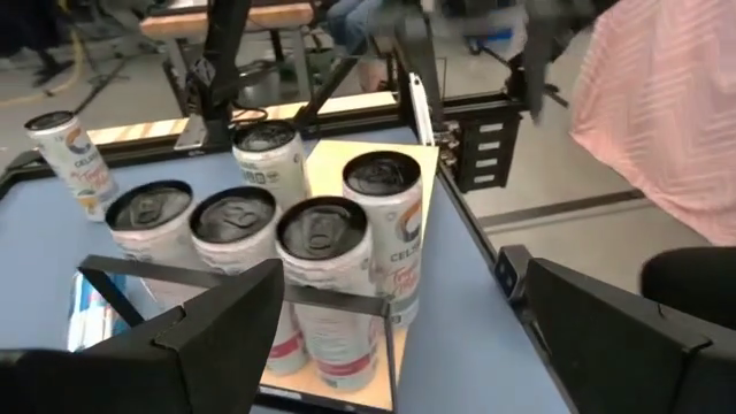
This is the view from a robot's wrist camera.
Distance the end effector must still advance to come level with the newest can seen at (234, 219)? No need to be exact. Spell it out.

Eleven centimetres

